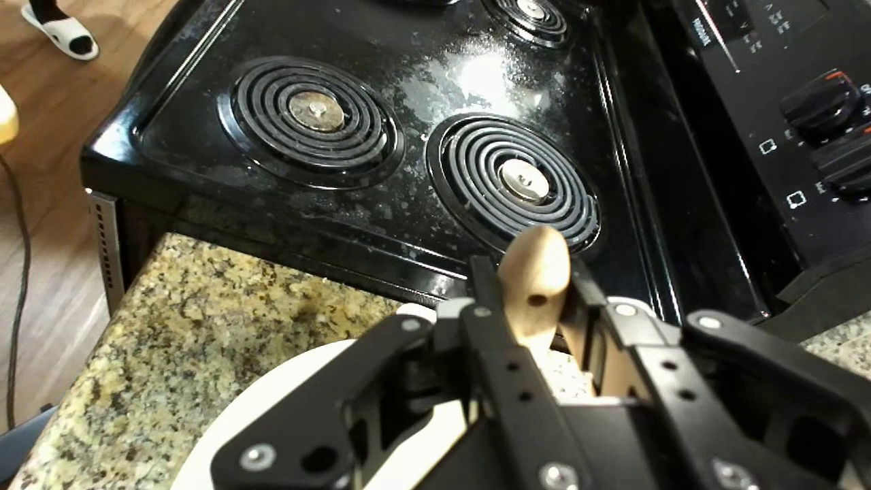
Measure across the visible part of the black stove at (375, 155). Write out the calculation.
Physical size ≈ 61.1 cm
Edge pixels: (85, 150), (701, 162)
Apparent size = √((701 - 85)² + (162 - 150)²) = 616 px
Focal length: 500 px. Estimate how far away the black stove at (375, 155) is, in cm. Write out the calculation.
Depth = focal length × physical size / apparent size = 500 × 61.1 / 616 = 49.6 cm
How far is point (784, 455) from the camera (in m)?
0.103
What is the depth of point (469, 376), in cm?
11.4
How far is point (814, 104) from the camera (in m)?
0.429
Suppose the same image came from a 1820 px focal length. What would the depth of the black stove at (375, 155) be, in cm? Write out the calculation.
Depth = focal length × physical size / apparent size = 1820 × 61.1 / 616 = 180.5 cm
